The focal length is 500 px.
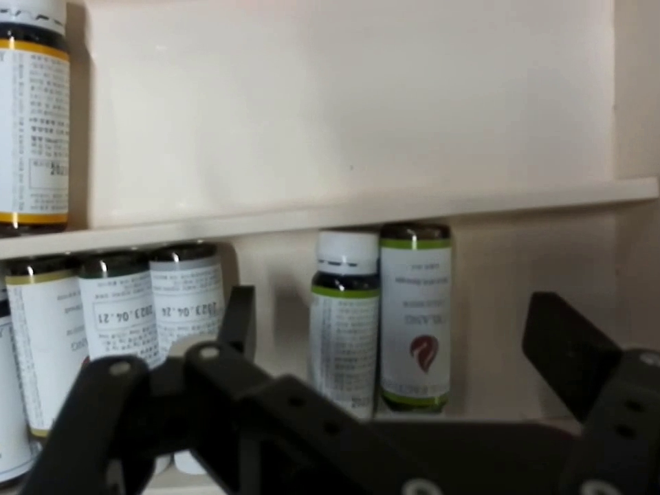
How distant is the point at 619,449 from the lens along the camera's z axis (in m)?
0.083

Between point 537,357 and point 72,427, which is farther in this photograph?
point 537,357

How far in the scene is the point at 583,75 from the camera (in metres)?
0.181

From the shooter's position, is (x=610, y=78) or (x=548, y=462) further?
(x=610, y=78)

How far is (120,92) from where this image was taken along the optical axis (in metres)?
0.173

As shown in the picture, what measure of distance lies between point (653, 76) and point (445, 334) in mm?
105

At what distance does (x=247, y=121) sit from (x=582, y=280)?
13.5 cm

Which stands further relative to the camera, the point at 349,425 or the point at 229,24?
the point at 229,24

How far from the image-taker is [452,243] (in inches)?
7.36

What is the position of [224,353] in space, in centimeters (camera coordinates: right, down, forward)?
(-2.4, 2.4, 11.4)

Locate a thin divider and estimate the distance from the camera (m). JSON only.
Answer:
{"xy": [282, 218], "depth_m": 0.161}

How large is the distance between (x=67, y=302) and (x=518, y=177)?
0.162 meters

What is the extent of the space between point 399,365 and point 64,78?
0.145 meters

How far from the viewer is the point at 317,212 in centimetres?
16.2

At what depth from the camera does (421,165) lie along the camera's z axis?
182 millimetres

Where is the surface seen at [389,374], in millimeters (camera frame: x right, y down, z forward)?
(20, 43, 173)

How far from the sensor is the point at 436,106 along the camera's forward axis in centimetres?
18.0

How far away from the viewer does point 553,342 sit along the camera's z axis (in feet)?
0.482
